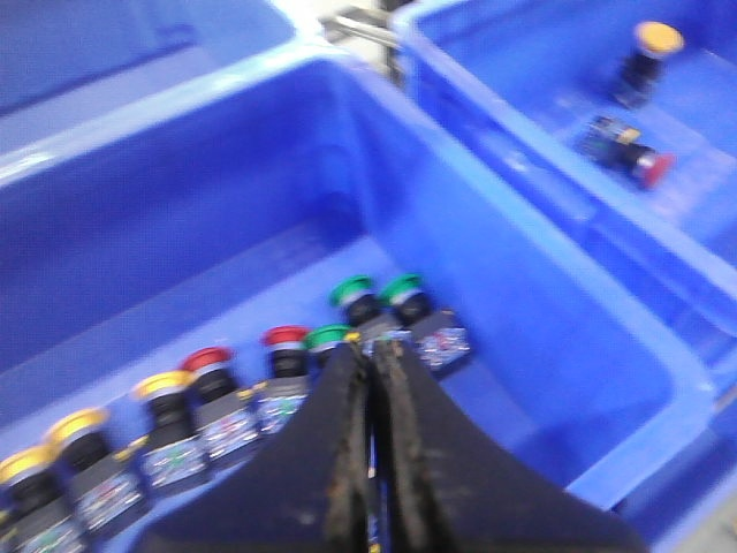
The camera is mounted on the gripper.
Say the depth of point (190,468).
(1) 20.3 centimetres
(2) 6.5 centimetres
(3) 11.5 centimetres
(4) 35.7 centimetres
4
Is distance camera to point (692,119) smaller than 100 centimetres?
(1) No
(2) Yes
2
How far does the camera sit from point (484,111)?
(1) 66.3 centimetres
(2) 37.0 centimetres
2
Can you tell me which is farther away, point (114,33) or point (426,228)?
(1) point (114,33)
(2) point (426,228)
1
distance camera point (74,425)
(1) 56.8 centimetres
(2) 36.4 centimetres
2
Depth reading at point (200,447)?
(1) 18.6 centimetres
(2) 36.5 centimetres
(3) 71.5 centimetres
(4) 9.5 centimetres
2
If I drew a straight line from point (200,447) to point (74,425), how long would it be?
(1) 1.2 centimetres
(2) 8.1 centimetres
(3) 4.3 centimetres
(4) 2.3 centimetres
2
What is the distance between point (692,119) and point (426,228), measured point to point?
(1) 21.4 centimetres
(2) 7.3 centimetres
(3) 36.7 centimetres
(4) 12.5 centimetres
3
